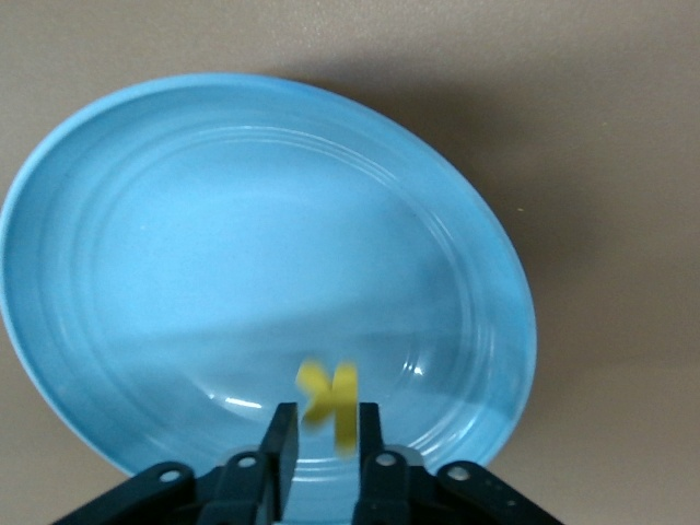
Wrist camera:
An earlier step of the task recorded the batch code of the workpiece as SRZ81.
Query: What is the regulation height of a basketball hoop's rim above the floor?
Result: The rim stands 10 feet, or approximately 3.05 metres, above the floor.
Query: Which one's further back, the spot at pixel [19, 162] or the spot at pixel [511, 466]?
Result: spot at pixel [511, 466]
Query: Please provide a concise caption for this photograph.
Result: A robotic gripper is positioned with a small yellow object over a piece of blue tableware.
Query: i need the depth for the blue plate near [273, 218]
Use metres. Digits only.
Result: 0.149
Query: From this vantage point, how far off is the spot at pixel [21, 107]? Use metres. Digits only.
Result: 0.148
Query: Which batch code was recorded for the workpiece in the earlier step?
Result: The recorded batch code was SRZ81.
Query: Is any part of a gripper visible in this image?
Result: Yes, black gripper fingers are visible at the bottom of the image.
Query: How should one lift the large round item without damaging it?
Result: Grasp the rim gently and keep it level.
